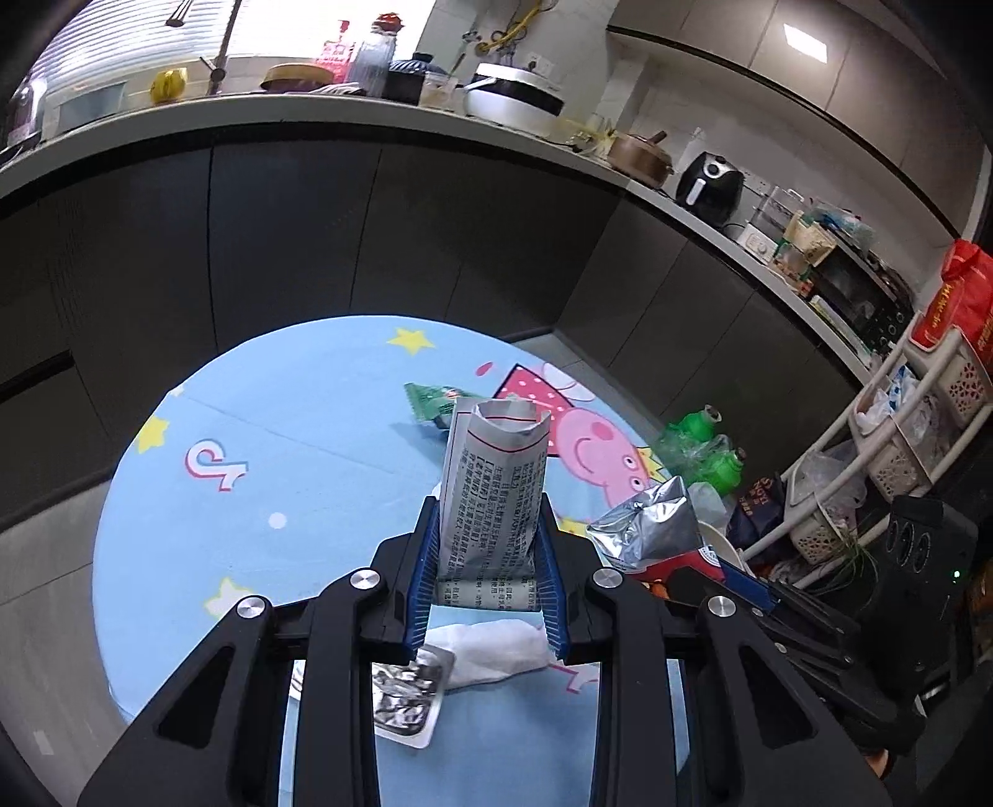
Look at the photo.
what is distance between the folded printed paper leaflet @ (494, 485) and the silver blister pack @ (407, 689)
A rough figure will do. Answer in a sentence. I get 168 mm.
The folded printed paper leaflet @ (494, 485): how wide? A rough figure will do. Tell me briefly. Close to 29 mm.
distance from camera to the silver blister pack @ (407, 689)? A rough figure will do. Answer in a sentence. That's 176 mm.
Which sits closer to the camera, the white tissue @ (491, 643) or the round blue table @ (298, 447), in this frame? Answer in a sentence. The white tissue is the nearer one.
